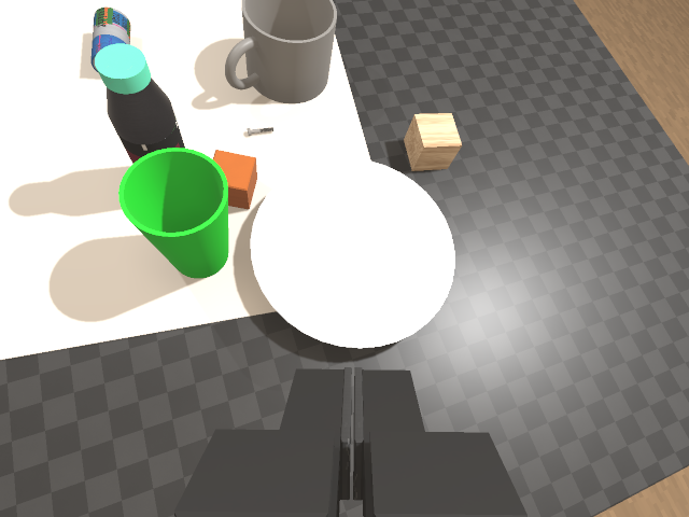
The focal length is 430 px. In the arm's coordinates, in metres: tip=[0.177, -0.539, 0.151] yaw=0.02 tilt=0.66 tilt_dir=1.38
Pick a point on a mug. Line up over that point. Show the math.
Mug: at (281, 58)
Where the gripper would land if it went straight down: (302, 422)
Offset right in the picture ≈ -0.043 m
Offset up in the picture ≈ 0.320 m
Picture right, in the arm's axes = (cos(yaw), sin(yaw)) = (cos(0.02), sin(0.02)) = (1.000, 0.020)
Picture up, in the arm's axes = (-sin(yaw), cos(yaw)) = (-0.020, 1.000)
Move = offset right × picture right + offset up × picture up = -0.043 × (1.000, 0.020) + 0.320 × (-0.020, 1.000) = (-0.049, 0.319) m
Target = tip + move = (0.177, -0.539) + (-0.049, 0.319) = (0.128, -0.220) m
Length of the move = √((-0.049)² + 0.319²) = 0.323 m
Already lined up (within 0.02 m)? 0.323 ≥ 0.02, so no
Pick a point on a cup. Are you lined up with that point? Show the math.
Cup: at (180, 205)
Where the gripper would land if it went straight down: (302, 422)
Offset right in the picture ≈ -0.111 m
Offset up in the picture ≈ 0.160 m
Picture right, in the arm's axes = (cos(yaw), sin(yaw)) = (cos(0.02), sin(0.02)) = (1.000, 0.020)
Picture up, in the arm's axes = (-sin(yaw), cos(yaw)) = (-0.020, 1.000)
Move = offset right × picture right + offset up × picture up = -0.111 × (1.000, 0.020) + 0.160 × (-0.020, 1.000) = (-0.114, 0.158) m
Target = tip + move = (0.177, -0.539) + (-0.114, 0.158) = (0.063, -0.381) m
Length of the move = √((-0.114)² + 0.158²) = 0.195 m
Lined up (within 0.02 m)? 0.195 ≥ 0.02, so no
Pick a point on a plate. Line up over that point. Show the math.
Plate: at (352, 252)
Where the gripper would land if it went straight down: (302, 422)
Offset right in the picture ≈ 0.037 m
Offset up in the picture ≈ 0.149 m
Picture right, in the arm's axes = (cos(yaw), sin(yaw)) = (cos(0.02), sin(0.02)) = (1.000, 0.020)
Picture up, in the arm's axes = (-sin(yaw), cos(yaw)) = (-0.020, 1.000)
Move = offset right × picture right + offset up × picture up = 0.037 × (1.000, 0.020) + 0.149 × (-0.020, 1.000) = (0.034, 0.150) m
Target = tip + move = (0.177, -0.539) + (0.034, 0.150) = (0.211, -0.389) m
Length of the move = √(0.034² + 0.150²) = 0.154 m
Already lined up (within 0.02 m)? 0.154 ≥ 0.02, so no
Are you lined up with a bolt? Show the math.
Bolt: at (258, 130)
Where the gripper would land if it went straight down: (302, 422)
Offset right in the picture ≈ -0.062 m
Offset up in the picture ≈ 0.275 m
Picture right, in the arm's axes = (cos(yaw), sin(yaw)) = (cos(0.02), sin(0.02)) = (1.000, 0.020)
Picture up, in the arm's axes = (-sin(yaw), cos(yaw)) = (-0.020, 1.000)
Move = offset right × picture right + offset up × picture up = -0.062 × (1.000, 0.020) + 0.275 × (-0.020, 1.000) = (-0.068, 0.274) m
Target = tip + move = (0.177, -0.539) + (-0.068, 0.274) = (0.109, -0.265) m
Length of the move = √((-0.068)² + 0.274²) = 0.282 m
Lined up (within 0.02 m)? 0.282 ≥ 0.02, so no
